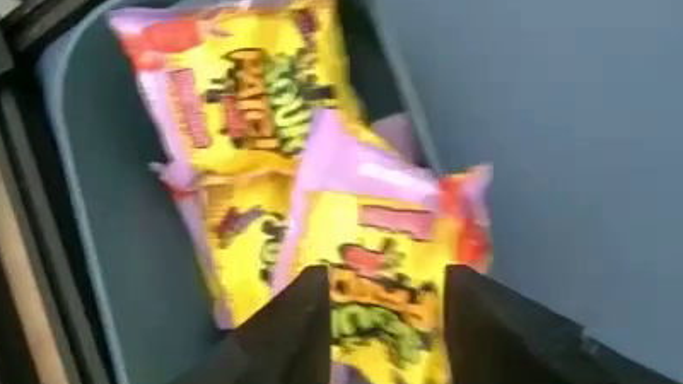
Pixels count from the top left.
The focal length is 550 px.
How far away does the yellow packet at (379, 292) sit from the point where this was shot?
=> 0.142 meters
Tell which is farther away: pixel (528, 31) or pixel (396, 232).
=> Pixel (528, 31)
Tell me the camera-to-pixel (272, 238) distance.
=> 0.169 meters
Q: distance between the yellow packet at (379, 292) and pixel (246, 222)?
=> 0.051 meters
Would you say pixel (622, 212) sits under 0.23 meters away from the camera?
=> Yep
